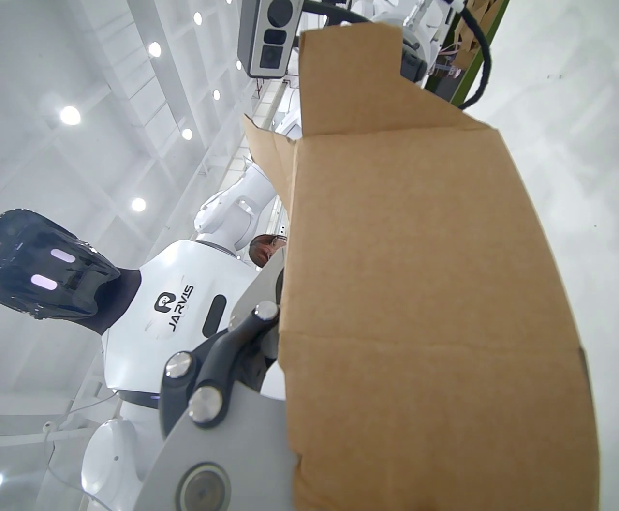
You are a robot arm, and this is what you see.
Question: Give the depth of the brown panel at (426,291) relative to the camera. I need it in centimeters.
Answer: 6.1 cm.

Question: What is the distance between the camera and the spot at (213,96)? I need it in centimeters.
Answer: 533.2 cm.

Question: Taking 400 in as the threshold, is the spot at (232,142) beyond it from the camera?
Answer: No.

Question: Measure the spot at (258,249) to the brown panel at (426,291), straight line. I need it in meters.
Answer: 1.065 m.

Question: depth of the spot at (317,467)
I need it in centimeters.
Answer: 4.5 cm.

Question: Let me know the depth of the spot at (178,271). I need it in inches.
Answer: 15.2 in.

